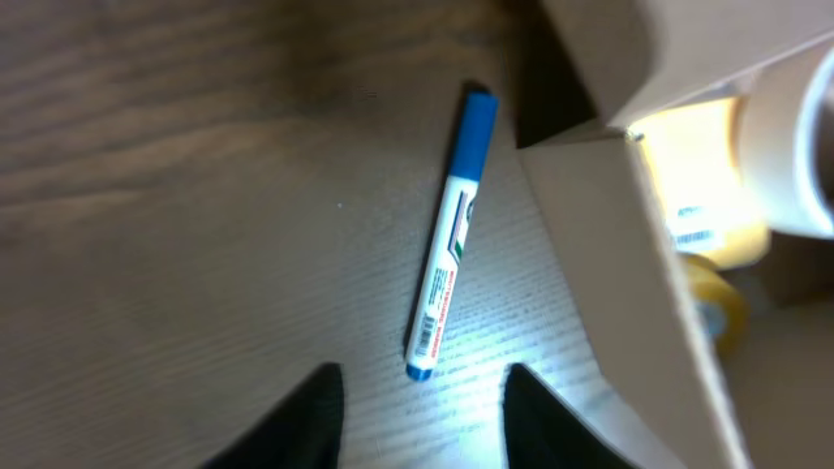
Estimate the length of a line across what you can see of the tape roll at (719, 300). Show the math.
Actual span ~ 4.3 cm
Edges: (703, 258), (737, 344)
Apparent span = sqrt((737 - 703)**2 + (344 - 258)**2) = 92 px
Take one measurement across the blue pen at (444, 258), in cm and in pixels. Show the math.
Actual span ~ 14.2 cm
Edges: (416, 379), (484, 92)
Apparent span = sqrt((484 - 416)**2 + (379 - 92)**2) = 295 px
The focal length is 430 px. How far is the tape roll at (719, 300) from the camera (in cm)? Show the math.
Depth = focal length * actual span / apparent span = 430 * 4.3 / 92 = 20.1 cm
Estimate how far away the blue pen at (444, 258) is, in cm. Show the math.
Depth = focal length * actual span / apparent span = 430 * 14.2 / 295 = 20.7 cm
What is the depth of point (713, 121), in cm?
18.3
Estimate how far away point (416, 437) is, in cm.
22.9
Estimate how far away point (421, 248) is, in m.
0.212
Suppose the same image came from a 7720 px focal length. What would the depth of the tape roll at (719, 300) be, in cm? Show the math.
Depth = focal length * actual span / apparent span = 7720 * 4.3 / 92 = 360.8 cm
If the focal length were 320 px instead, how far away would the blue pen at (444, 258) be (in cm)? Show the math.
Depth = focal length * actual span / apparent span = 320 * 14.2 / 295 = 15.4 cm
